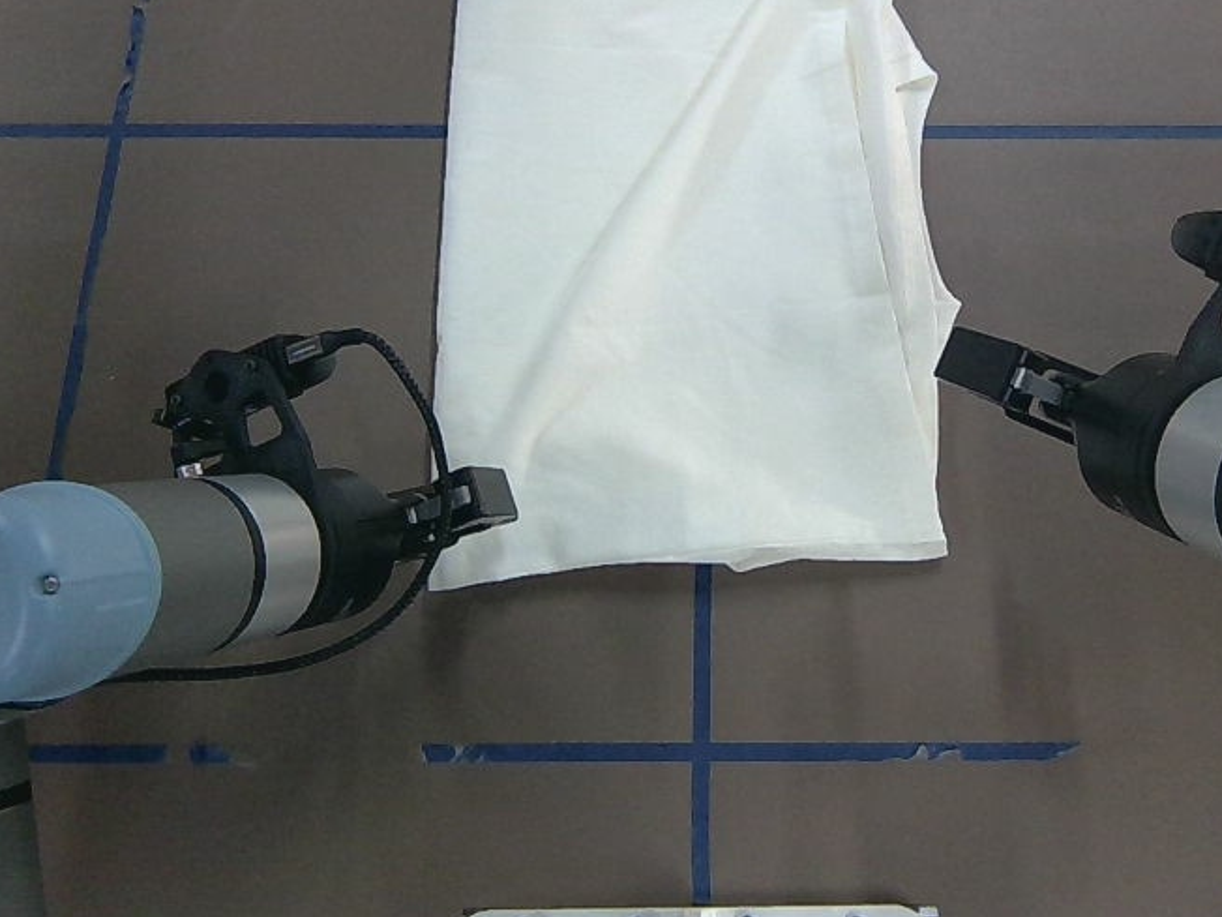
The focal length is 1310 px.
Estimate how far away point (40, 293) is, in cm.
85.4
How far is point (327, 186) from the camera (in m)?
0.885
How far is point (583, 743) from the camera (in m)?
0.761
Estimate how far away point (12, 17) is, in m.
0.929
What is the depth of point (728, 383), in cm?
82.9
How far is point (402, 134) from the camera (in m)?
0.893
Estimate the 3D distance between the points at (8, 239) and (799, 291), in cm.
52.0
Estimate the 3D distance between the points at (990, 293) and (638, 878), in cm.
41.4
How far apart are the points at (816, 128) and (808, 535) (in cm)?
28.1
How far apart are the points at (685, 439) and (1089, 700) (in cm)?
28.3
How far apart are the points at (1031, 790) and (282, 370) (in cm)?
47.7
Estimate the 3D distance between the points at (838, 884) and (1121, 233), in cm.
44.3
